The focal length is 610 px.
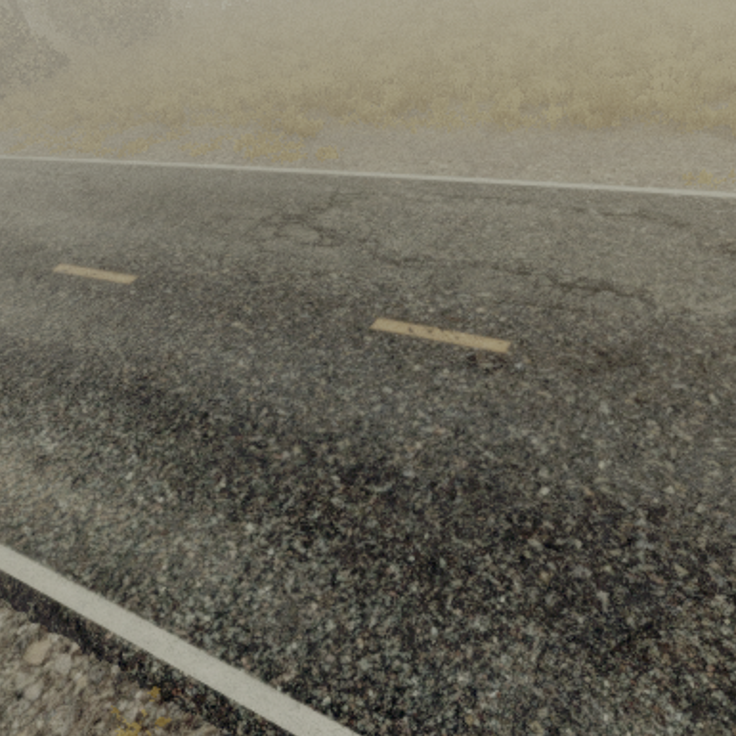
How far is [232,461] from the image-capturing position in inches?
244

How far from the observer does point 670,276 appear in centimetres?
643

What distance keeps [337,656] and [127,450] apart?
3.26 metres

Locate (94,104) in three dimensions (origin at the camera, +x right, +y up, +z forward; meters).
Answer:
(-7.28, 7.16, 16.56)

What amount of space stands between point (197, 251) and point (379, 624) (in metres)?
6.47

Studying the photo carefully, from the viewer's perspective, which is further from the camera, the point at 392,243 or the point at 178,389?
the point at 392,243

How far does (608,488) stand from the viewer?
4.87 metres

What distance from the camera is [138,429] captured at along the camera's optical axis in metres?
6.87

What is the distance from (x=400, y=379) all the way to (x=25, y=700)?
3.91 m

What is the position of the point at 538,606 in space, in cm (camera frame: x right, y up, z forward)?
(122, -166, 445)

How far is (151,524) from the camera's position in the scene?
5.95 metres

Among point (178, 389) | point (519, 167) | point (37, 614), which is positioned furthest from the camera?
point (519, 167)

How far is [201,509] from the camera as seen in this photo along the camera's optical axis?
590 cm

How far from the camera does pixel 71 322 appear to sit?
873 cm

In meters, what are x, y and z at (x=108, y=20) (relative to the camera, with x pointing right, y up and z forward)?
(-8.96, 12.14, 20.99)

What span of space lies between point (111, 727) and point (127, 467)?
7.55ft

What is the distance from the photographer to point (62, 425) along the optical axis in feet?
23.8

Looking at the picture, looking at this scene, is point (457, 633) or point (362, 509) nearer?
point (457, 633)

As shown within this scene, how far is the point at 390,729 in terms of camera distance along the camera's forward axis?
4258 mm

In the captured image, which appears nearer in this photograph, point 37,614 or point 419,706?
point 419,706

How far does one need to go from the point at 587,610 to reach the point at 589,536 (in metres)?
0.55

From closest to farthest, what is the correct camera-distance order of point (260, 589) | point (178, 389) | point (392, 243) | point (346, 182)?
point (260, 589)
point (178, 389)
point (392, 243)
point (346, 182)

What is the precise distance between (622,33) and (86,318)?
12101mm
